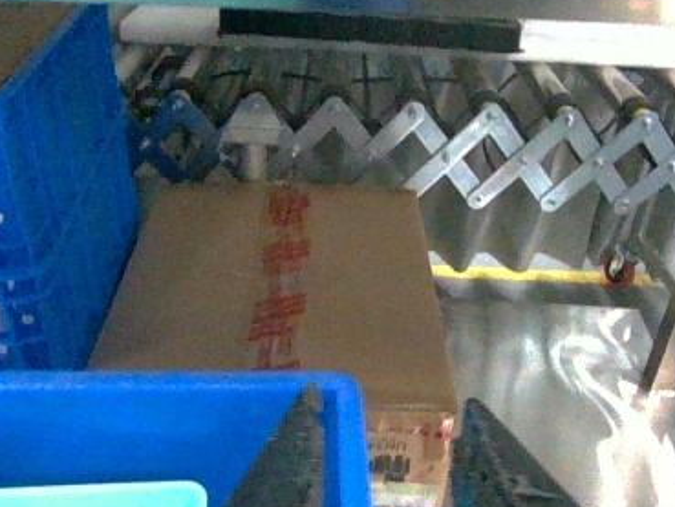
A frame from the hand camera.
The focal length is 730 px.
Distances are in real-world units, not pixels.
Please determine how far apart point [225, 167] and point [668, 48] are.
=> 73.8 centimeters
Distance from camera: which is greater, point [584, 112] or point [319, 361]?
=> Point [584, 112]
Work out how far point [319, 361] is from point [584, 112].
=> 60.7 centimeters
how far point [207, 119] from point [317, 141]
=> 16.5 centimeters
camera distance: point [59, 258] less than point [317, 141]? True or false?
=> True
I want to know how far point [668, 48] is from the camera.
=> 119.1 centimeters
